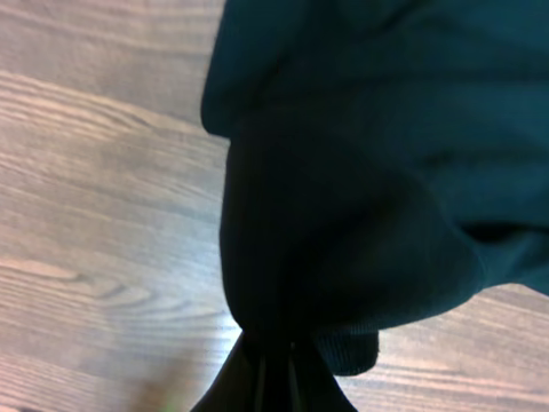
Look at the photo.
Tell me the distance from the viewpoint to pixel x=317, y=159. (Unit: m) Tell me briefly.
Pixel x=317, y=159 lies at roughly 0.272 metres from the camera.
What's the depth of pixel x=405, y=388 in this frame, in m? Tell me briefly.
The estimated depth of pixel x=405, y=388 from the camera is 0.354 metres.
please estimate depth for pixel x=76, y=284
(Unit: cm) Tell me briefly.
In camera coordinates, pixel x=76, y=284 has a depth of 34.4 centimetres.
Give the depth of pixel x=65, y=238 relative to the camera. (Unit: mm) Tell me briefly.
The camera sees pixel x=65, y=238 at a depth of 328 millimetres.
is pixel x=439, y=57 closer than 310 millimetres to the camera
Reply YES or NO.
YES
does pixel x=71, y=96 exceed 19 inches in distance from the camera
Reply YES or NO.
NO
